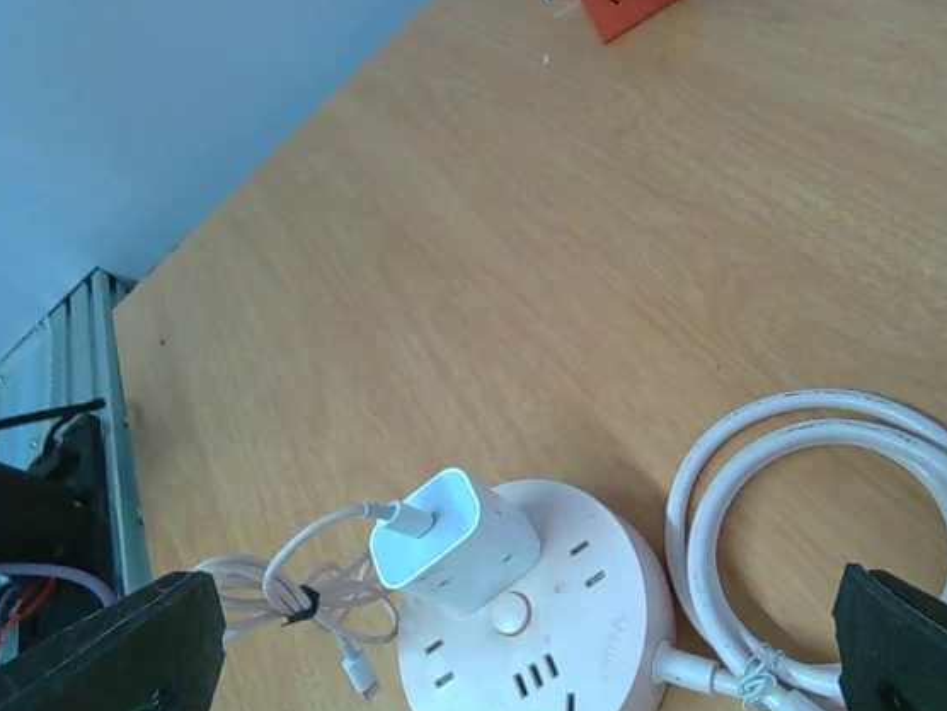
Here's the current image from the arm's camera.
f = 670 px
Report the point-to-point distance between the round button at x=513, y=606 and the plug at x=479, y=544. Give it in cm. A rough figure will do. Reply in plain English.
Somewhere around 4 centimeters.

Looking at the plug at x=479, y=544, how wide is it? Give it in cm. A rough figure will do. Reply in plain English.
I'd put it at 5 centimeters.

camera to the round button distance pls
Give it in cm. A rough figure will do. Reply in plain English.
The camera is 23 centimeters from the round button.

